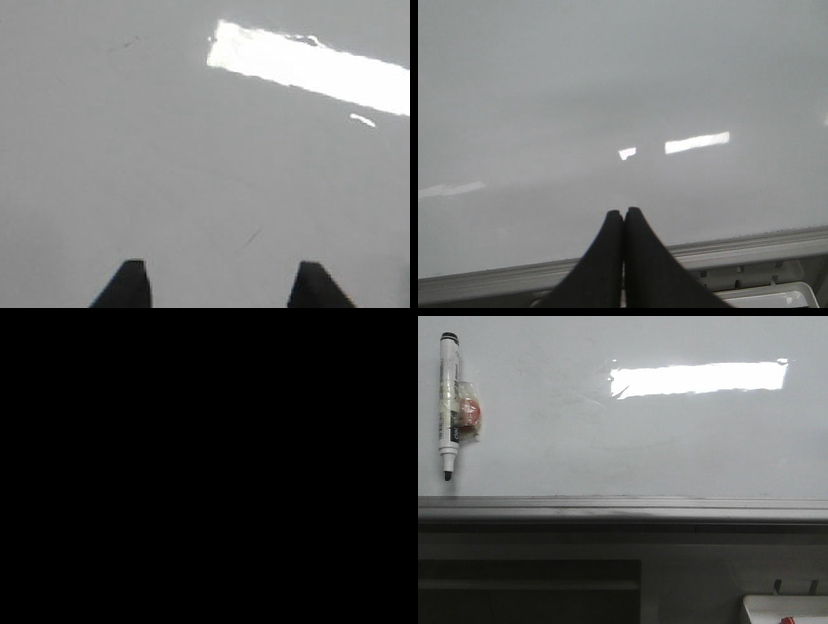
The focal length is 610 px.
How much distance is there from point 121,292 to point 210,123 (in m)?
0.175

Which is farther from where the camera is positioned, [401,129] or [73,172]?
[401,129]

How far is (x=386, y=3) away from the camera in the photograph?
30.2 cm

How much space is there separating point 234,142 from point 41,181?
0.271ft

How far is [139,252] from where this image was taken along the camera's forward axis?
250 mm

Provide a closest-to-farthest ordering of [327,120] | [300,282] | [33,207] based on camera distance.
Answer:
[300,282]
[33,207]
[327,120]

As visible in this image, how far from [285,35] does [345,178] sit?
0.073m

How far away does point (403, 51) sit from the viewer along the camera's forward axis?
0.296 m

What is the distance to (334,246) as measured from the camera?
10.42 inches

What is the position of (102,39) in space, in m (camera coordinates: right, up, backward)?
(-0.045, 0.050, -0.269)

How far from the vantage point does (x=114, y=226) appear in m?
0.250

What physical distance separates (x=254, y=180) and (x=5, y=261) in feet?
0.345

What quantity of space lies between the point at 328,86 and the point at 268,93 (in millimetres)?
31

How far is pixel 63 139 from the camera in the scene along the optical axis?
0.254 meters

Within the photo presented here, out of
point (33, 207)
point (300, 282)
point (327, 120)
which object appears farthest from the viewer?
point (327, 120)

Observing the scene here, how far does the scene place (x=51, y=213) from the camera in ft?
0.809

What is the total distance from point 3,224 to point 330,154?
0.464ft

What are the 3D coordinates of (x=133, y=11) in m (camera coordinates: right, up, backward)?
(-0.032, 0.064, -0.275)

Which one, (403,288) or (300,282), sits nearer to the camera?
(300,282)

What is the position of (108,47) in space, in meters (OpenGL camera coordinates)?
(-0.042, 0.047, -0.268)

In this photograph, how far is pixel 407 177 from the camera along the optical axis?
0.279 metres

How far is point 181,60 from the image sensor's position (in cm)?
27.3
